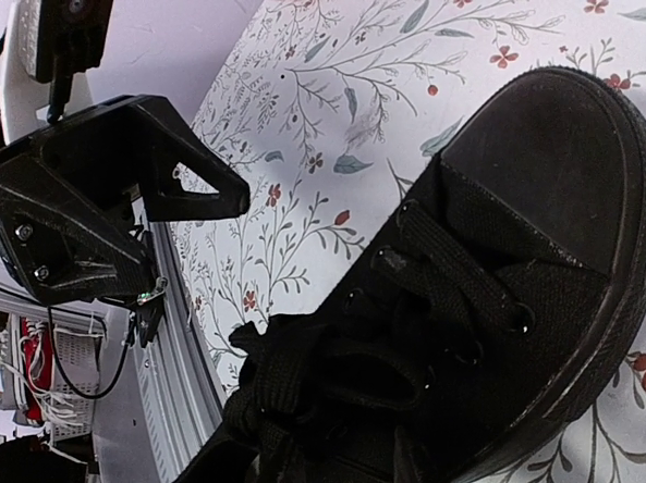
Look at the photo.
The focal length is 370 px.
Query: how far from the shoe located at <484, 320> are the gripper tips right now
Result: 5 centimetres
